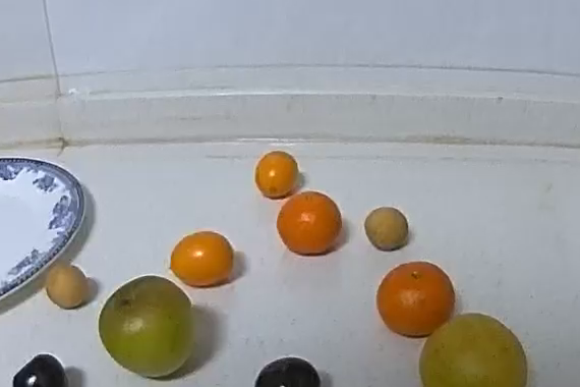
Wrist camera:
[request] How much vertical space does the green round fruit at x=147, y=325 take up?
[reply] 45 mm
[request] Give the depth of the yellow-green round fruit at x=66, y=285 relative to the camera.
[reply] 344 mm
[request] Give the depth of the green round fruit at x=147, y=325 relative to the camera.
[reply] 286 mm
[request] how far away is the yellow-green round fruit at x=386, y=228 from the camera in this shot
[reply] 389 mm
